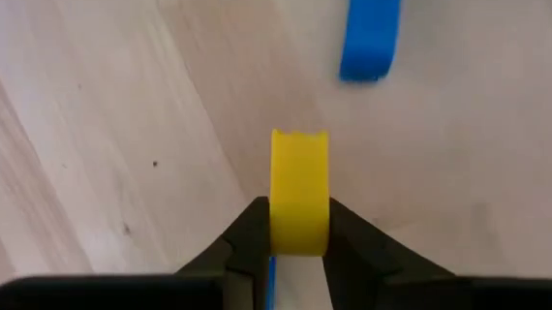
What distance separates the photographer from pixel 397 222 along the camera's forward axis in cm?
13.5

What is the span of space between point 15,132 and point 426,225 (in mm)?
200

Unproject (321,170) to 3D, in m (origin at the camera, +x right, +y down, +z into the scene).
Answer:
(0.013, 0.005, 0.091)

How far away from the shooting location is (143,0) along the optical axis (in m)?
0.137

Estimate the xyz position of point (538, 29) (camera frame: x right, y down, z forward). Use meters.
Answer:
(0.098, -0.047, 0.120)

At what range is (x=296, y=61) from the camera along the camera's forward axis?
132 millimetres

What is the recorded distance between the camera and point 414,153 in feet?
0.430

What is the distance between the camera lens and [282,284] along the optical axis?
0.478 feet

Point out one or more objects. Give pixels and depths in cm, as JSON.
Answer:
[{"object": "yellow roll", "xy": [299, 191], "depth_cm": 8.9}]

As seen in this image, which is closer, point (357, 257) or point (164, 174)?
point (357, 257)

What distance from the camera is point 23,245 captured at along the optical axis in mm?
161

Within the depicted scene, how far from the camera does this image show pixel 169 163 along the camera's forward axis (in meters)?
0.145

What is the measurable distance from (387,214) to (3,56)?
196 mm

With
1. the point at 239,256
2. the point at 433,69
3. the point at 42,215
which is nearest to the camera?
the point at 239,256

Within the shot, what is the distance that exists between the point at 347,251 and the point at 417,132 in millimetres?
75

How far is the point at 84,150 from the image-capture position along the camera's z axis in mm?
150

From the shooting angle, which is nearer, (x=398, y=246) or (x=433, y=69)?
(x=398, y=246)

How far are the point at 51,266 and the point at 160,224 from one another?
6.9cm
